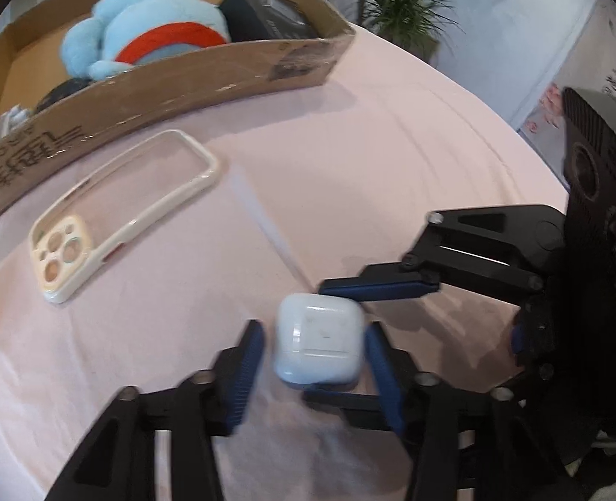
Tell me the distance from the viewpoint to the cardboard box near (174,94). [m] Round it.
0.17 m
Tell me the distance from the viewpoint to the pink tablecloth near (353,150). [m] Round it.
0.22 m
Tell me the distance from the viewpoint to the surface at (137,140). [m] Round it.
0.18 m
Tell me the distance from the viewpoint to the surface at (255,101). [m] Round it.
0.23 m
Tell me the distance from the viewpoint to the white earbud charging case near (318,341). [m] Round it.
0.11 m
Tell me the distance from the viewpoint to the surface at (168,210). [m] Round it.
0.15 m
